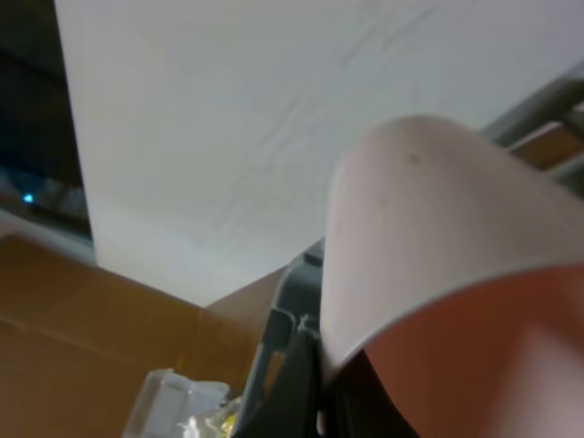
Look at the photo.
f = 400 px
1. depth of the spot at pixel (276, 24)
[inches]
10.6
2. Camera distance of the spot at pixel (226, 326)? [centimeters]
89.5
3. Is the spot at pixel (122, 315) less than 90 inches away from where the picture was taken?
Yes.
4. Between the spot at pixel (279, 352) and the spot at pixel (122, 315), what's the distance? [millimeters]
1082
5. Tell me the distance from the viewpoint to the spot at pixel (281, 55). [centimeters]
29.2
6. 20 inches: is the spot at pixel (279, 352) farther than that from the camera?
No.
